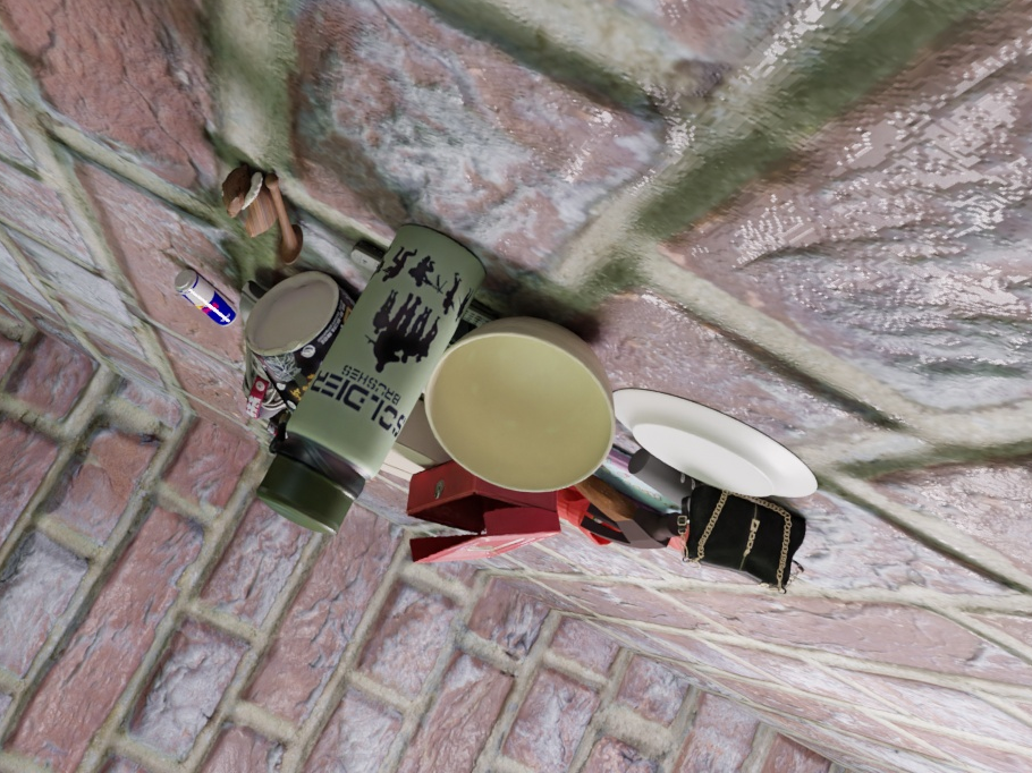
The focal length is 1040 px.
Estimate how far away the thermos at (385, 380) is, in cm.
76.7
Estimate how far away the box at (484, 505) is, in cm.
122.3
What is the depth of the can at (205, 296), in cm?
130.5
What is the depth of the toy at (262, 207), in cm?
85.5
